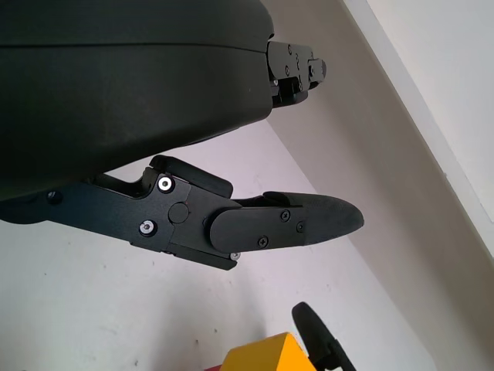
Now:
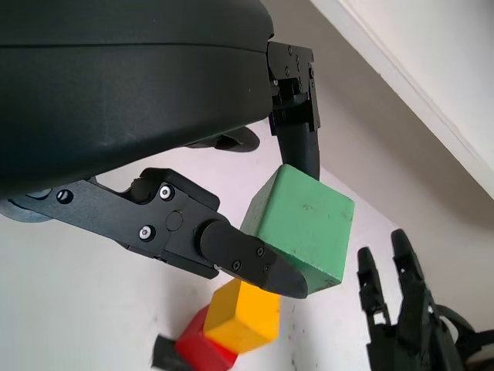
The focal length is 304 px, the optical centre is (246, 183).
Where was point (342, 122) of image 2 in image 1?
[380, 215]
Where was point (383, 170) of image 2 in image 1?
[411, 282]
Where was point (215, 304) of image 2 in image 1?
[232, 364]
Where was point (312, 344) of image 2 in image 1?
out of view
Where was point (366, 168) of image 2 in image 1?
[393, 275]
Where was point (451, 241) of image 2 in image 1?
out of view
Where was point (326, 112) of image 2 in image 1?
[367, 200]
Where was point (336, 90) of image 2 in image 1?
[383, 181]
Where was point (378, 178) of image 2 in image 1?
[403, 291]
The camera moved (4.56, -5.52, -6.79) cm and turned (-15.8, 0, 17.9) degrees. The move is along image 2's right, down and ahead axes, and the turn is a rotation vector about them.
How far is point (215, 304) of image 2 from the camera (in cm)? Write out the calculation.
Match in image 1: (232, 364)
Lens distortion: small
Without the rotation = (232, 364) rotated by (15.8, 0, -17.9) degrees = (272, 262)
Disparity in x = 272 - 215 = 57 px
Pixels from centre = 272 - 246 = 26 px
Depth = (focal length · move right - pixels from centre · move ahead) / disparity = (304 · 4.56 - 26 · (-6.79)) / 57 = (1386.24 - (-176.54)) / 57 = 1562.78 / 57 = 27.4 cm
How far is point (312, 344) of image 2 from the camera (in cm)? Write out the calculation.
Match in image 1: out of view, so can't triangulate
Depth ≈ 40.4 cm
